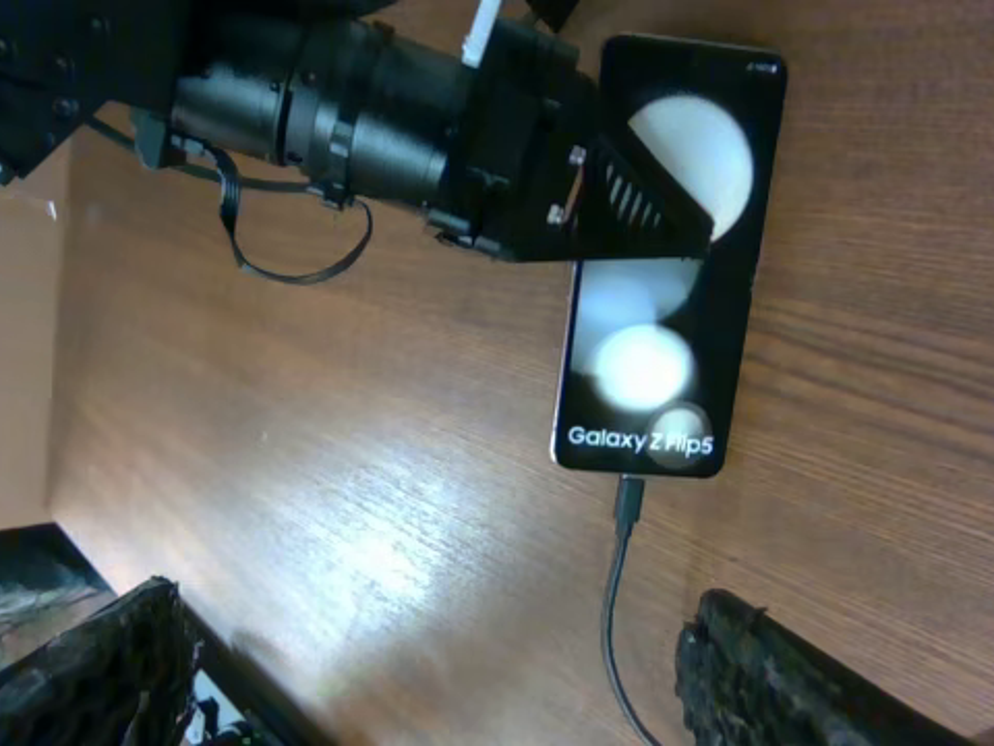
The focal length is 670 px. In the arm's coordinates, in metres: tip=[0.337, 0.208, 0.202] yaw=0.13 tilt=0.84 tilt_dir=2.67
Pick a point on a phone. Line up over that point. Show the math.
Phone: pixel (659, 309)
Spot straight below the gripper: (827, 467)
Gap right in the image ≈ -0.054 m
Gap up in the image ≈ 0.060 m
Image right, in the arm's axes = (cos(yaw), sin(yaw)) = (cos(0.13), sin(0.13)) = (0.992, 0.130)
Image up, in the arm's axes = (-sin(yaw), cos(yaw)) = (-0.130, 0.992)
Move = gap right × image right + gap up × image up = -0.054 × (0.992, 0.130) + 0.060 × (-0.130, 0.992) = (-0.061, 0.052) m
Goal = tip + move = (0.337, 0.208) + (-0.061, 0.052) = (0.276, 0.260) m
Length of the move = √((-0.061)² + 0.052²) = 0.080 m
Lined up before the move (within 0.02 m)? 0.080 ≥ 0.02, so no
